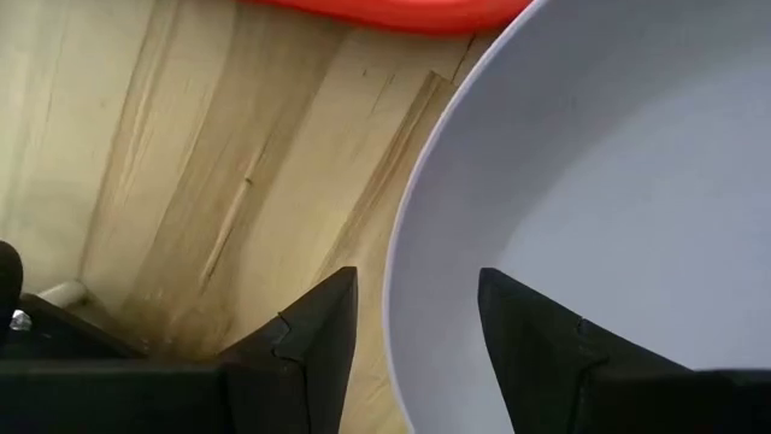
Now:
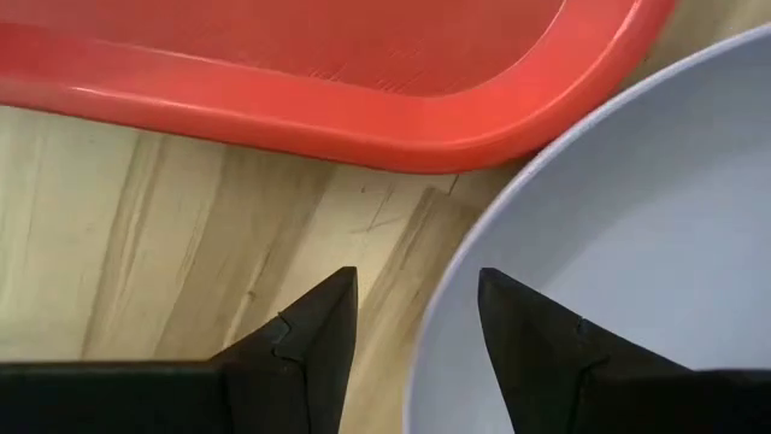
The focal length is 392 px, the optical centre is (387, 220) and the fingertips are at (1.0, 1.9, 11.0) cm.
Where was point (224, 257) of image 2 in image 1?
[226, 139]
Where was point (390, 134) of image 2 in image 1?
out of view
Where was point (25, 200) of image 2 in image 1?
[50, 67]
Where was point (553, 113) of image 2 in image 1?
out of view
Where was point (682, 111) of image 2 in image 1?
out of view
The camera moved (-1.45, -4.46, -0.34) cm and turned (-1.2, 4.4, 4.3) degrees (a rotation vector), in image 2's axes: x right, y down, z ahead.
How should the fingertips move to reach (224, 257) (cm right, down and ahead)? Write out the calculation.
Match in image 1: (226, 139)
Lens distortion: small
Corrected for the turn = (226, 139) rotated by (1.2, -4.4, -4.3) degrees = (183, 141)
Shift in y = 141 - 257 = -116 px
Pixels from centre = 141 - 220 = -79 px
Depth = (focal length · move down - pixels from centre · move ahead) / shift = (392 · (-4.46) - (-79) · (-0.34)) / (-116) = (-1748.32 - 26.86) / (-116) = -1775.18 / (-116) = 15.3 cm
Right of the camera = (x - centre x) · depth / focal length = (224 - 387) · 15.3 / 392 = -6.4 cm
Down from the camera = (y - centre y) · depth / focal length = (257 - 220) · 15.3 / 392 = 1.4 cm
Offset = (right, down, depth) - fingertips = (-6.4, 1.4, 15.3) - (1.0, 1.9, 11.0) = (-7.4, -0.5, 4.3) cm
If I closed now, would that point be between the fingertips? no
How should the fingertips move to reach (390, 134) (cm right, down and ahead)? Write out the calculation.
Match in image 1: out of view, so can't triangulate
Depth ≈ 11.9 cm
Right of the camera = (x - centre x) · depth / focal length = (390 - 387) · 11.9 / 392 = 0.1 cm
Down from the camera = (y - centre y) · depth / focal length = (134 - 220) · 11.9 / 392 = -2.6 cm
Offset = (right, down, depth) - fingertips = (0.1, -2.6, 11.9) - (1.0, 1.9, 11.0) = (-0.9, -4.5, 0.9) cm
If I closed now, would that point be between the fingertips? no
